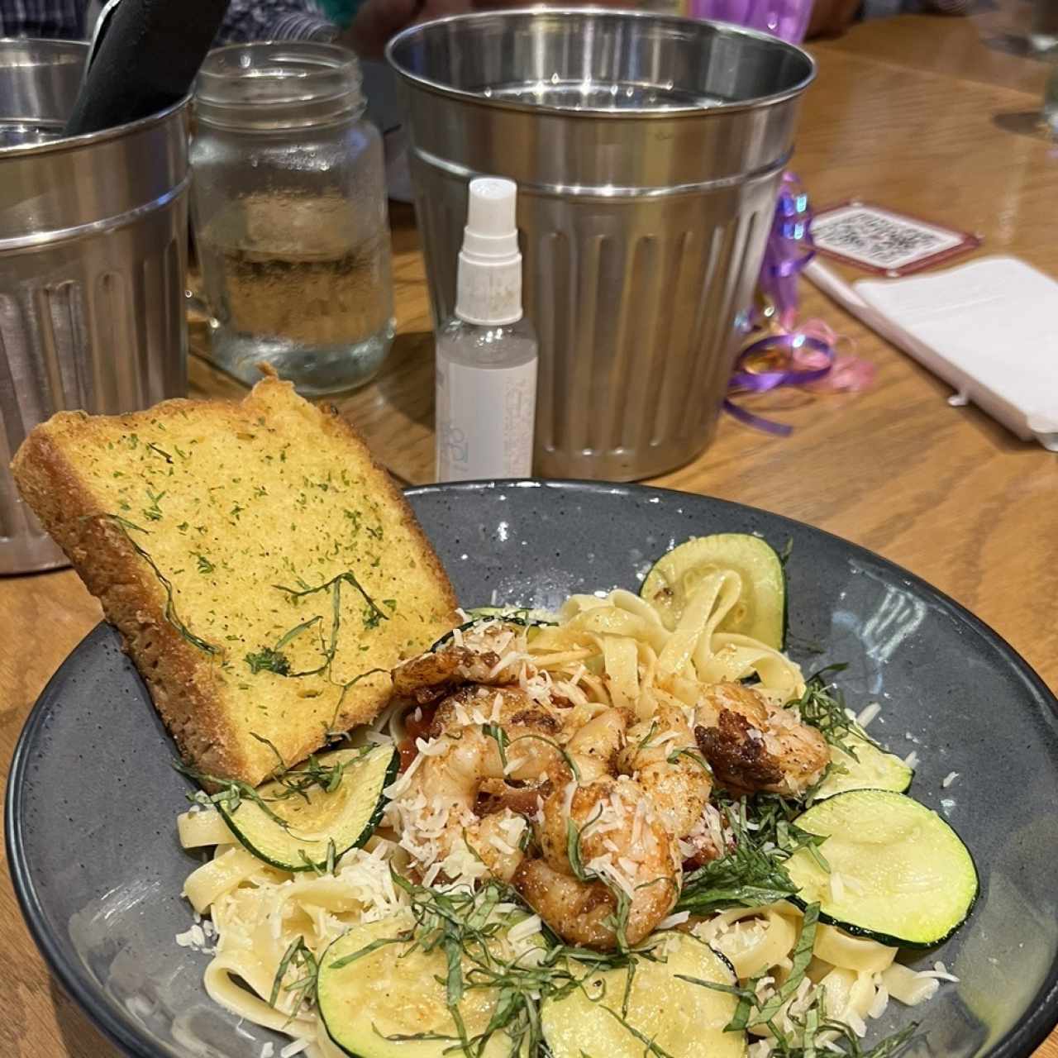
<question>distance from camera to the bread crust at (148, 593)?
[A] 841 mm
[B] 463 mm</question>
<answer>[B] 463 mm</answer>
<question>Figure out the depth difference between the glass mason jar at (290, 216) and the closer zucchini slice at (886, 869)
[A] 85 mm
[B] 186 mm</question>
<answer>[B] 186 mm</answer>
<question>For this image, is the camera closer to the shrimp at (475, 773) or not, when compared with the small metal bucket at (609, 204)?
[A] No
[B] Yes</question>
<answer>[B] Yes</answer>
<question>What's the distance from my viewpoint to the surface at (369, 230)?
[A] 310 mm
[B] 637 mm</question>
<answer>[B] 637 mm</answer>
